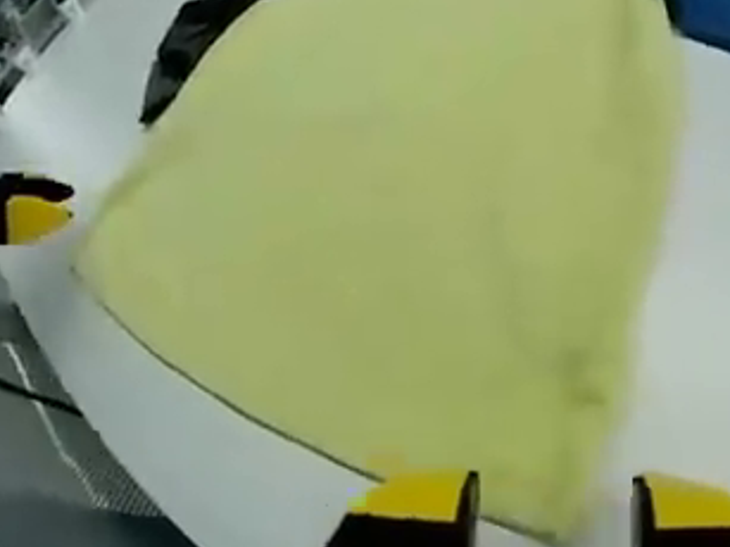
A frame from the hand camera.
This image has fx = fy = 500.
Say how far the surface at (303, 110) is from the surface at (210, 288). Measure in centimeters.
11.0

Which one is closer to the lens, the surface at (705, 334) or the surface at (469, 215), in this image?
surface at (705, 334)

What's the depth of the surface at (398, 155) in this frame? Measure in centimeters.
21.7

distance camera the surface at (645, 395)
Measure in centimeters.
12.5

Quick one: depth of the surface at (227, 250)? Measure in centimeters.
24.4

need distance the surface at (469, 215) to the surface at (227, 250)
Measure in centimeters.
12.5

